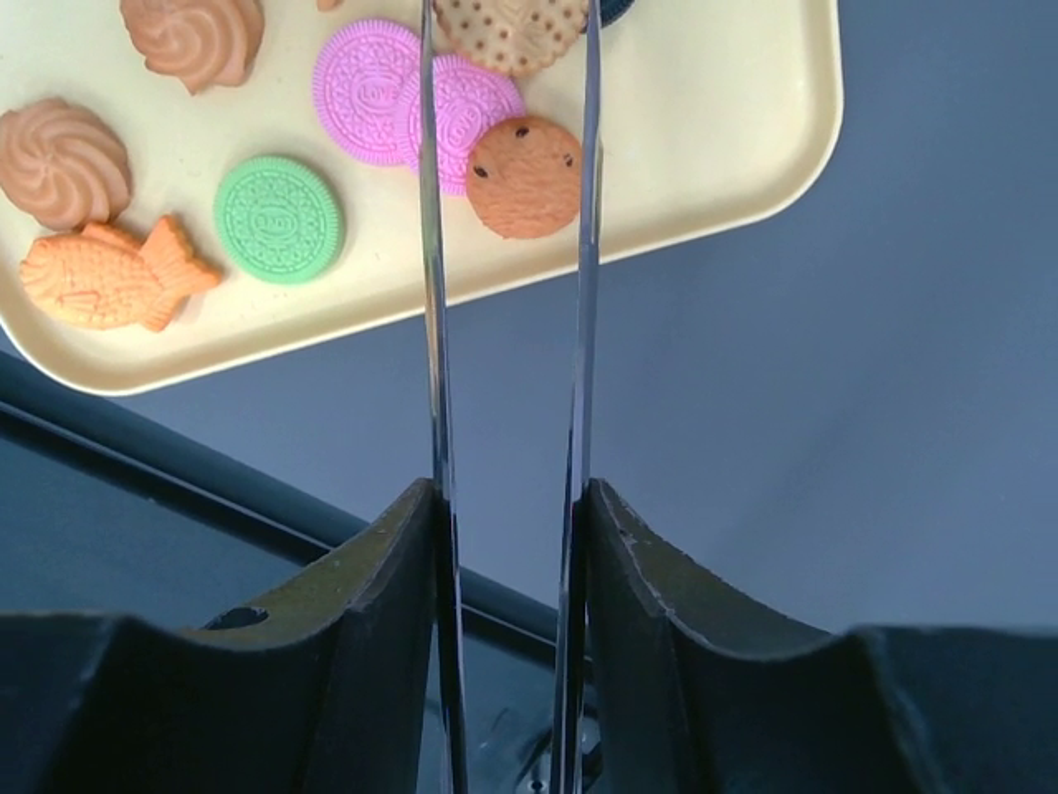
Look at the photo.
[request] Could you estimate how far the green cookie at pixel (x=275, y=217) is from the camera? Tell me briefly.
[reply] Looks like 224 millimetres.
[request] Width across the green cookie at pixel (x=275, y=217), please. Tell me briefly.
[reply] 44 millimetres, roughly.
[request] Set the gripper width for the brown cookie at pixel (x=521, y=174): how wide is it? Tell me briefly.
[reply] Looks like 39 millimetres.
